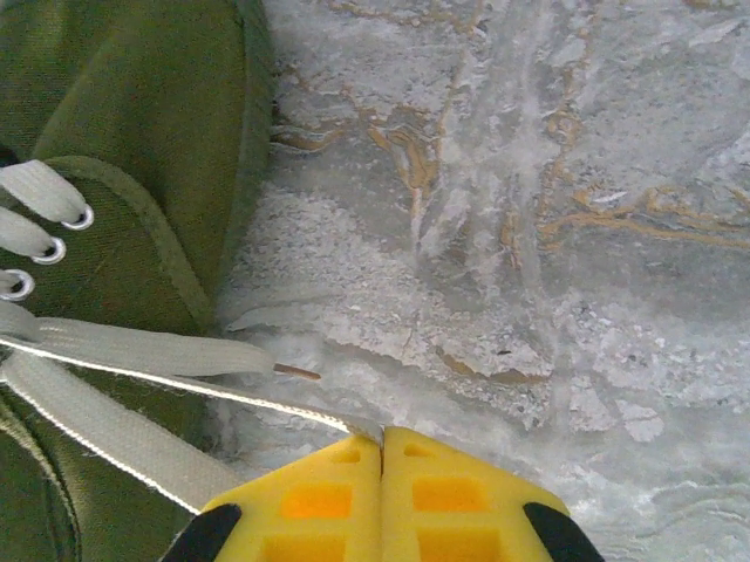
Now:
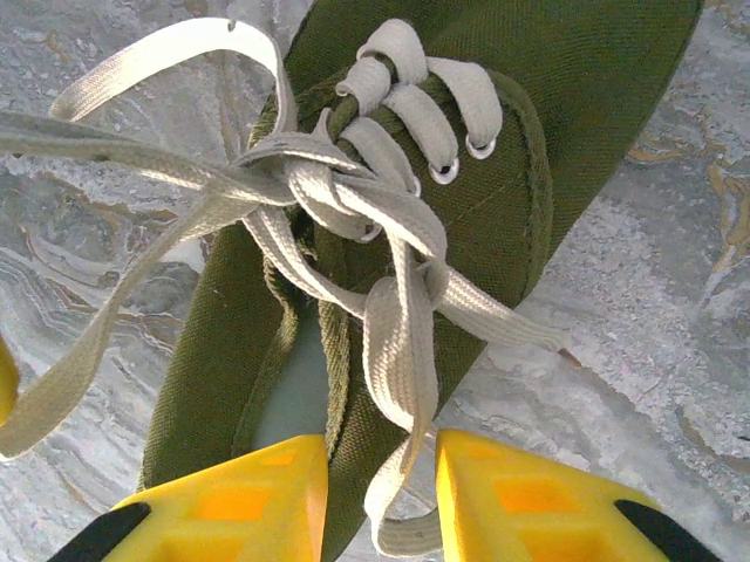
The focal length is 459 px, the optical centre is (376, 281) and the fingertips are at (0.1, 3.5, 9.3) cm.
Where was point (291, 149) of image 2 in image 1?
out of view
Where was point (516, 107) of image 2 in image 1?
[93, 176]
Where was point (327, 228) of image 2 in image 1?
out of view
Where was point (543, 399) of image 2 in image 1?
[325, 386]
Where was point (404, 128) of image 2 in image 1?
out of view
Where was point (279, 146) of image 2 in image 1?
out of view
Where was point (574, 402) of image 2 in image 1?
[351, 378]
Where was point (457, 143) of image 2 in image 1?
[44, 229]
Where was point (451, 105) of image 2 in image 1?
[20, 206]
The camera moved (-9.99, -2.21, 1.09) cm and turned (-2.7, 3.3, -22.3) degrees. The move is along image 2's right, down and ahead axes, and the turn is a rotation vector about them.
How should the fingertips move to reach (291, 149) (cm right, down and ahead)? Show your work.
Match in image 1: out of view, so can't triangulate
Depth ≈ 8.3 cm
Right of the camera = (x - centre x) · depth / focal length = (291 - 376) · 8.3 / 459 = -1.5 cm
Down from the camera = (y - centre y) · depth / focal length = (149 - 281) · 8.3 / 459 = -2.4 cm
From the fingertips = (right, down, depth) - fingertips = (-1.5, -2.4, 8.3) - (0.1, 3.5, 9.3) = (-1.6, -5.9, -1.0) cm
If I closed now, would that point be between the fingertips? no
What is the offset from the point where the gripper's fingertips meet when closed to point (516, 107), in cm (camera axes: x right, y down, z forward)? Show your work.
Match in image 1: (93, 176)
Lens distortion: small
With the camera's turn undone = (93, 176) rotated by (2.7, -3.3, 22.3) degrees = (120, 39)
Shift in x = 120 - 516 = -396 px
Pixels from centre = 120 - 376 = -256 px
Depth = (focal length · move right - pixels from centre · move ahead) / shift = (459 · (-9.99) - (-256) · 1.09) / (-396) = (-4585.41 - (-279.04)) / (-396) = -4306.37 / (-396) = 10.9 cm
Right of the camera = (x - centre x) · depth / focal length = (516 - 376) · 10.9 / 459 = 3.3 cm
Down from the camera = (y - centre y) · depth / focal length = (107 - 281) · 10.9 / 459 = -4.1 cm
From the fingertips = (right, down, depth) - fingertips = (3.3, -4.1, 10.9) - (0.1, 3.5, 9.3) = (3.2, -7.6, 1.6) cm
If I closed now, would that point be between the fingertips? no
